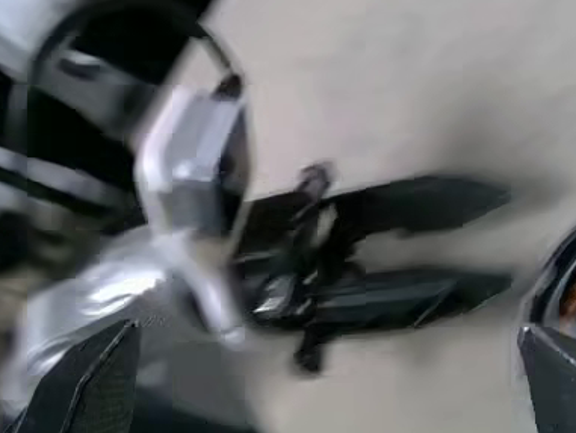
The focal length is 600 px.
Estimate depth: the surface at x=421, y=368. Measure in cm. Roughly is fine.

25 cm

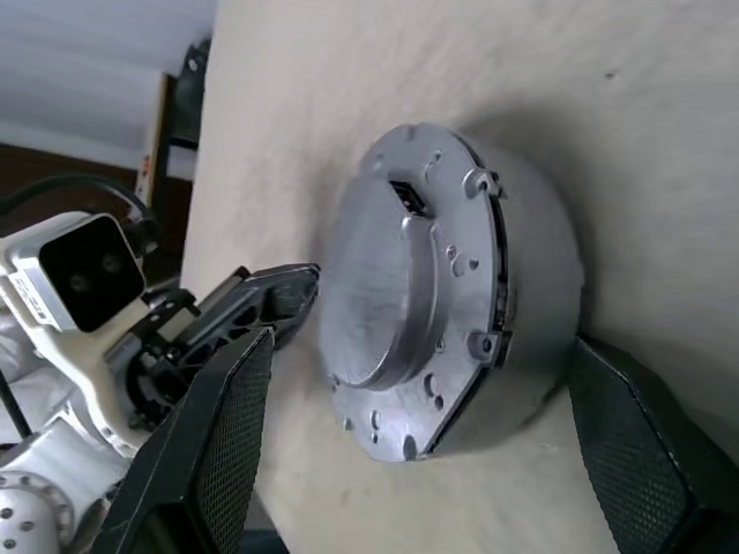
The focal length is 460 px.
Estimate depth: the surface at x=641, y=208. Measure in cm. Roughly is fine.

9 cm

